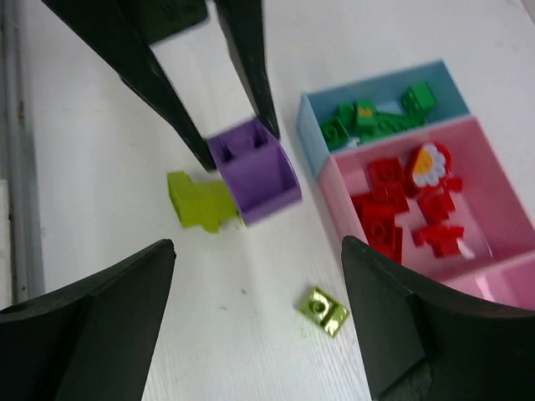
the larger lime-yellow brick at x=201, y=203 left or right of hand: left
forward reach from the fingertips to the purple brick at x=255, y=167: 3 centimeters
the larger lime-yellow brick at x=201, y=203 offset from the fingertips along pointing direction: 13 centimeters
